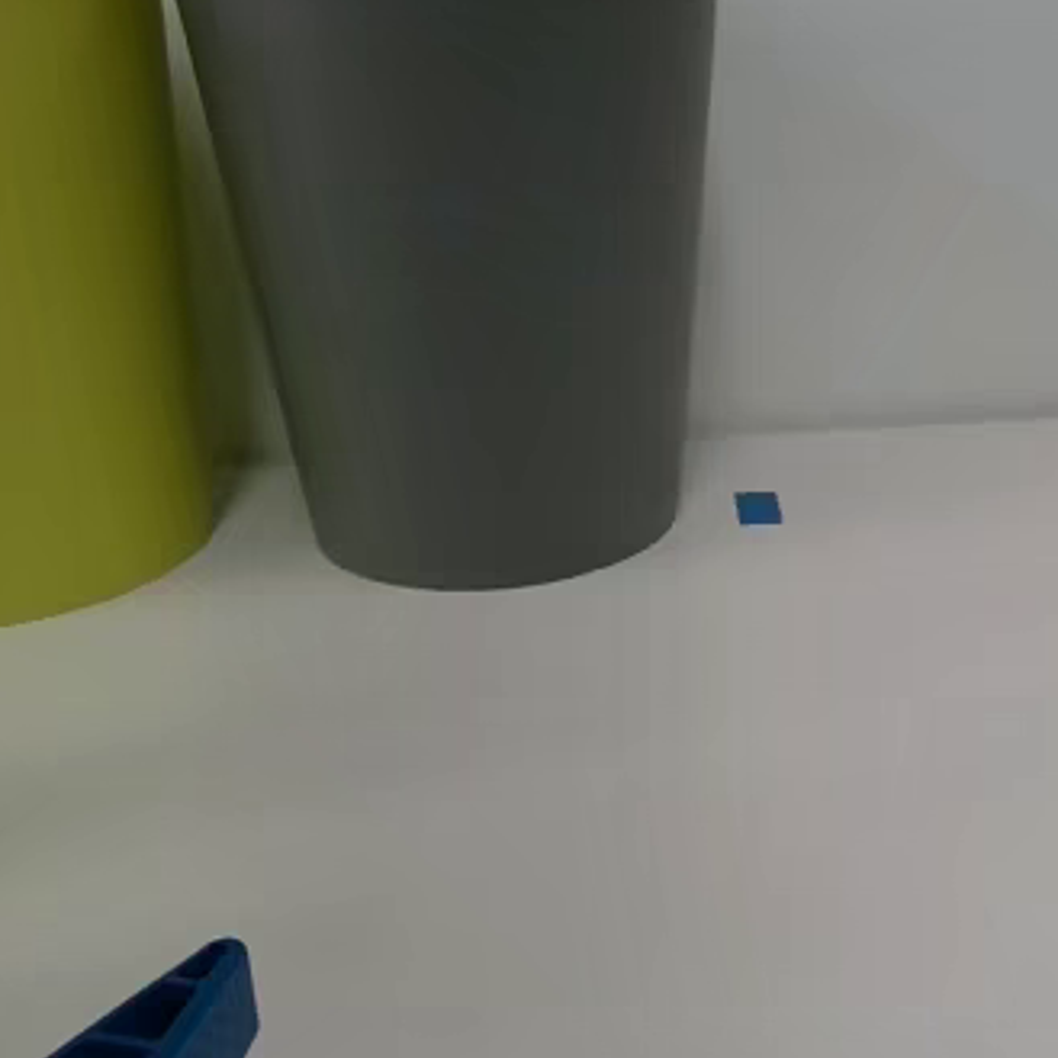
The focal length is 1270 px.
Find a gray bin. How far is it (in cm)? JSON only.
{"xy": [471, 226], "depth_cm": 42.1}
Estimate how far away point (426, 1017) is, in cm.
28.2
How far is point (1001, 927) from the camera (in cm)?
30.6
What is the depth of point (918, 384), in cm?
65.9
